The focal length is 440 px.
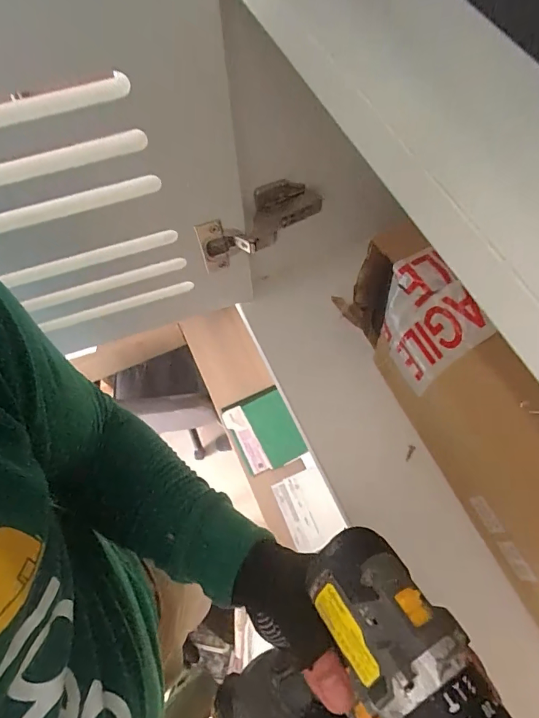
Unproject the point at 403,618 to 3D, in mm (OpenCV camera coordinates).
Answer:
(66, 127, 215)

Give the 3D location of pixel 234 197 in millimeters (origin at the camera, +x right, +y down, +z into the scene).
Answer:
(-30, -138, 375)

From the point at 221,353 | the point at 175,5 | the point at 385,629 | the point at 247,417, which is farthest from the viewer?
the point at 221,353

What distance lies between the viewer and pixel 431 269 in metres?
0.32

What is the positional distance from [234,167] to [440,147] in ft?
0.59

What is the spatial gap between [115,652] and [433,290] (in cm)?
34.9

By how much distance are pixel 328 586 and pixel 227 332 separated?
1.30 meters

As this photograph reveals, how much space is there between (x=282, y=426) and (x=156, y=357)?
65.1 cm

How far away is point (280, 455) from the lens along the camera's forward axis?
1.34 m

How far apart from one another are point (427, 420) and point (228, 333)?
118.1 cm

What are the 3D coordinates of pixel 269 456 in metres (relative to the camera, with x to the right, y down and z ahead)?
(0.001, 0.299, 1.340)

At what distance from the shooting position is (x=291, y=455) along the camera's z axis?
133.0 centimetres

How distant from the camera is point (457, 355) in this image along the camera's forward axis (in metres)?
0.31

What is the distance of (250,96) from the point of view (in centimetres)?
26.3

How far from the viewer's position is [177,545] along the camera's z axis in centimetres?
35.2

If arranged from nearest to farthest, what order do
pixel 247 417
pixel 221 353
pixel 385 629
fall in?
pixel 385 629 < pixel 247 417 < pixel 221 353

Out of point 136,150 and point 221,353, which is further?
point 221,353

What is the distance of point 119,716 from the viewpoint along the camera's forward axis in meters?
0.30

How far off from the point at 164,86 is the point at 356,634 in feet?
1.29

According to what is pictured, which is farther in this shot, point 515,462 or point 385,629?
point 515,462

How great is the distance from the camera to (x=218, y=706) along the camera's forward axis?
33.0cm

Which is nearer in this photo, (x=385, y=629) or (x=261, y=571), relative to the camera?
(x=385, y=629)

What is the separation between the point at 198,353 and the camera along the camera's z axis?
1.62 metres
